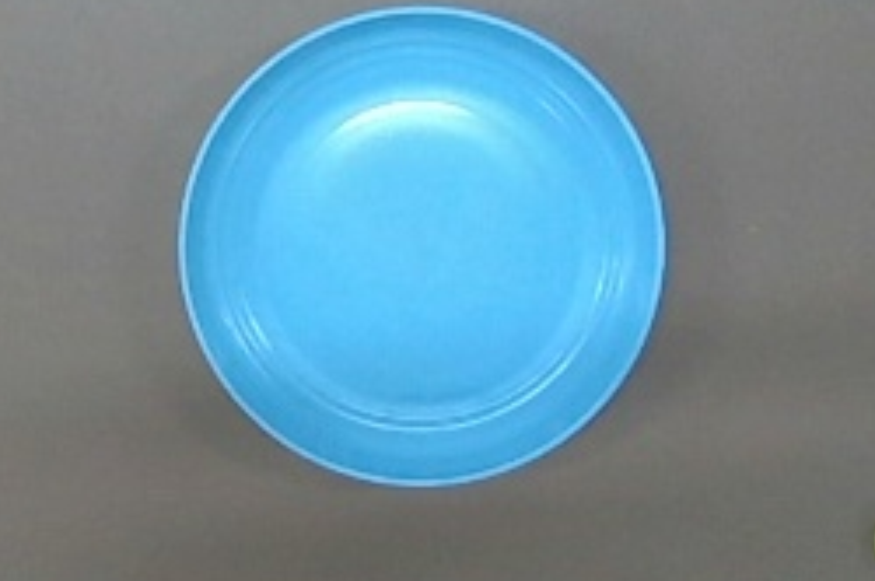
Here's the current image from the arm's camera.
Query: Before the grasp: does the blue plate seen at column 421, row 204 fit within a 12 cm grip aperture?
(a) No
(b) Yes
Result: a
Query: Estimate how far from the lens the blue plate seen at column 421, row 204 is.
(a) 57.0 cm
(b) 22.7 cm
(c) 14.3 cm
(d) 36.0 cm
Result: a
